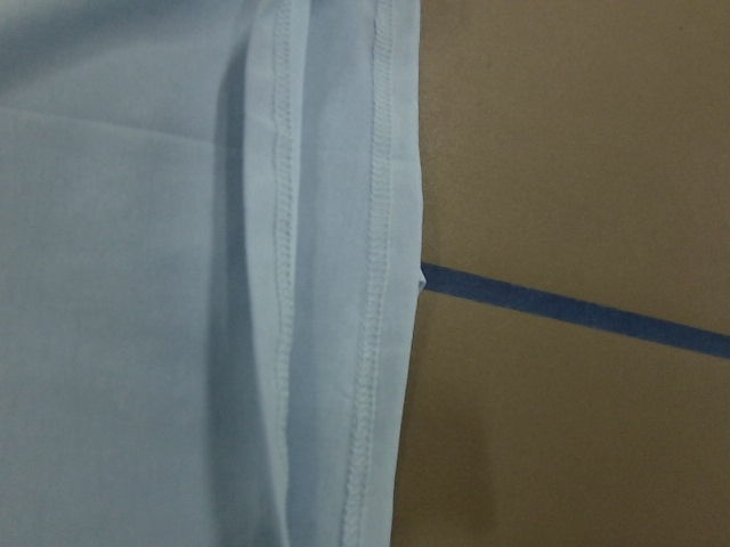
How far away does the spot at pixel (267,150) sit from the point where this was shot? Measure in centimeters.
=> 18.3 centimeters.
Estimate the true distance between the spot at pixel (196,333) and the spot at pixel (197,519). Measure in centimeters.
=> 5.2 centimeters.
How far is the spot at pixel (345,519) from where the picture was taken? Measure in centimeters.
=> 15.9 centimeters.
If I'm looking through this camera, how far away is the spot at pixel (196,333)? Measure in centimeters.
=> 16.0 centimeters.
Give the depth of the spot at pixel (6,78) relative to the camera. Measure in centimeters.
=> 16.4 centimeters.
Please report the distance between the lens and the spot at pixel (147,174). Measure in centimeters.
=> 16.8 centimeters.
